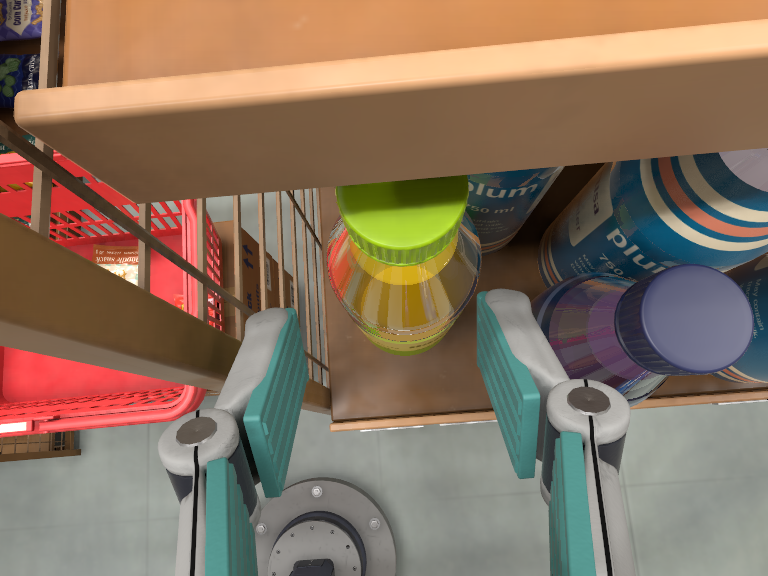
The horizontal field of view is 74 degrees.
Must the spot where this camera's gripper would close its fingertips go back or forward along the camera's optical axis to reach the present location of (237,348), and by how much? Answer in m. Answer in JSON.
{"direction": "forward", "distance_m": 0.041}

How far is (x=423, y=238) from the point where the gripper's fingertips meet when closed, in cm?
3.5

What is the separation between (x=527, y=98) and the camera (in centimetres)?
8.0

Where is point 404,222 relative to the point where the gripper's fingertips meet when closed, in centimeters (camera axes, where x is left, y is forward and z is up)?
(-0.4, 0.7, 3.8)

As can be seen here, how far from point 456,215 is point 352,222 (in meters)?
0.029

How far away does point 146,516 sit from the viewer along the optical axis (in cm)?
127.6

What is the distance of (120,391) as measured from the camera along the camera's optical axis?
82.8cm

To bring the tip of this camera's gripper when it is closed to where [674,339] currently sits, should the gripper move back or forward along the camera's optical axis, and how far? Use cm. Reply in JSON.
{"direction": "forward", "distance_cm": 1.9}

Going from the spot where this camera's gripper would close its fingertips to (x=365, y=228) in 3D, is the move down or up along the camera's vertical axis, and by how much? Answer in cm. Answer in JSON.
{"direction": "up", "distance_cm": 3.6}

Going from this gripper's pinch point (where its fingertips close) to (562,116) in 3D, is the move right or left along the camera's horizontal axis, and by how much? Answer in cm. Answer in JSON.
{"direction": "right", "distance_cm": 2.8}

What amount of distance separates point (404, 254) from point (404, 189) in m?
0.018

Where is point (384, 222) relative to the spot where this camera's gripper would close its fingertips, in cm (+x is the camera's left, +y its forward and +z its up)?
(0.2, 0.8, 3.8)

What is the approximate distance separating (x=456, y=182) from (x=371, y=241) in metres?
0.029

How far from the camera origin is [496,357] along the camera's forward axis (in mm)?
120

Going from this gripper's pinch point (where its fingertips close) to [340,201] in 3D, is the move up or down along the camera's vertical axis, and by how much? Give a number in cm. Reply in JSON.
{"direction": "up", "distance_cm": 4.4}

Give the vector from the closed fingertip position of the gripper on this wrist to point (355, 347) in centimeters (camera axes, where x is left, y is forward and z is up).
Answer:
(2.2, 23.7, -2.3)

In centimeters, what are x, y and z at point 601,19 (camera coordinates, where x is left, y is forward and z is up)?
(-3.7, 8.6, 4.5)

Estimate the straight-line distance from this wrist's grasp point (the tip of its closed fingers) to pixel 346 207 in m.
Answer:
0.045

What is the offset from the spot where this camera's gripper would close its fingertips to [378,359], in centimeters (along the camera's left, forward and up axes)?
(0.6, 23.5, -3.2)

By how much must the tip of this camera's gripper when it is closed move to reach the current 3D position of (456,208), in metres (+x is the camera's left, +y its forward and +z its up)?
(-0.018, 0.008, 0.042)
